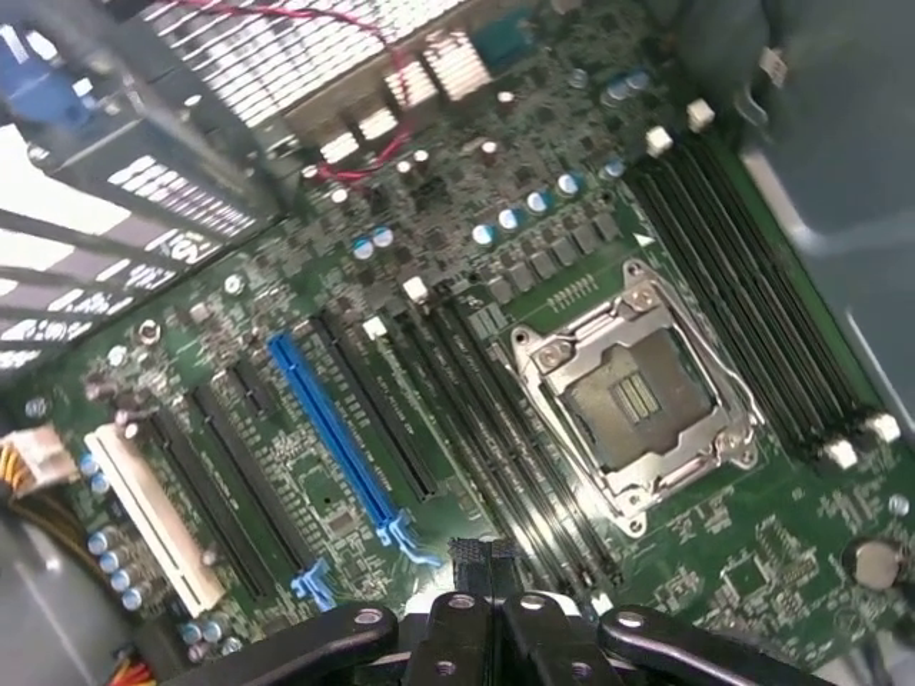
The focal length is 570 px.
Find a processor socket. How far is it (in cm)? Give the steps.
Position in the image: (639, 399)
Edges: (587, 313), (693, 479)
Span in the image = √((693 - 587)² + (479 - 313)²) = 197 px
Actual span ≈ 8.4 cm
Distance from the camera = focal length × actual span / span in the image = 570 × 8.4 / 197 = 24.3 cm
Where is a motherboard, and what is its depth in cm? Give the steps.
Position in the image: (551, 336)
Edges: (157, 616), (794, 258)
Span in the image = √((794 - 157)² + (616 - 258)²) = 731 px
Actual span ≈ 31.6 cm
Distance from the camera = focal length × actual span / span in the image = 570 × 31.6 / 731 = 24.6 cm
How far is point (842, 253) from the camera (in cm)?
22.5
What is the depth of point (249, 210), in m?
0.217
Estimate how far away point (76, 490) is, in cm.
24.3
